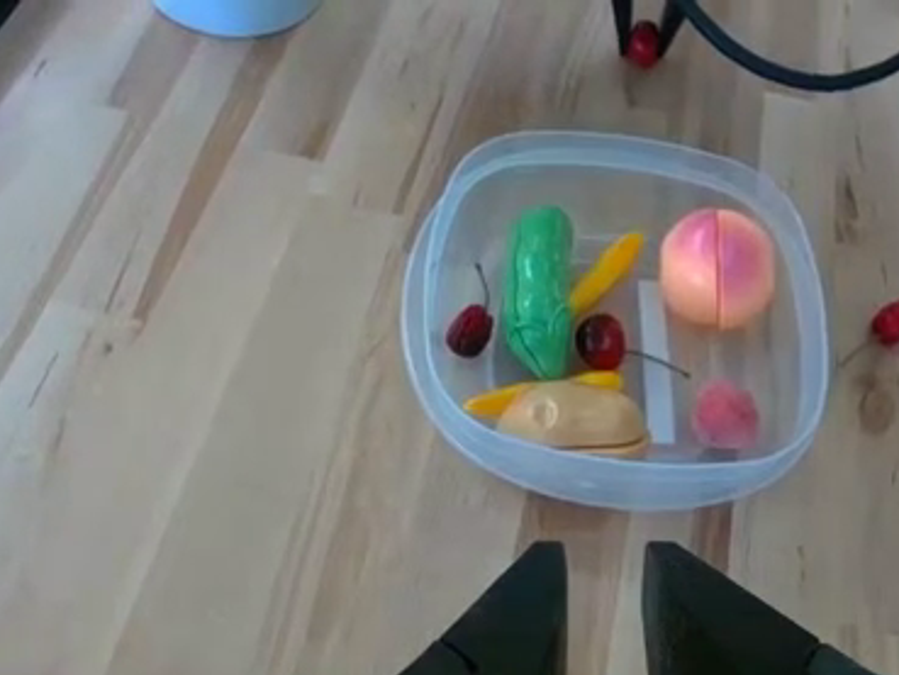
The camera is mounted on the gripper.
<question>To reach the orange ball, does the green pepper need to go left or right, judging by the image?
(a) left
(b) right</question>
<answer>b</answer>
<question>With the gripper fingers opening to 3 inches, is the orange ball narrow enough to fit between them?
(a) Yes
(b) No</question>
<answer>a</answer>
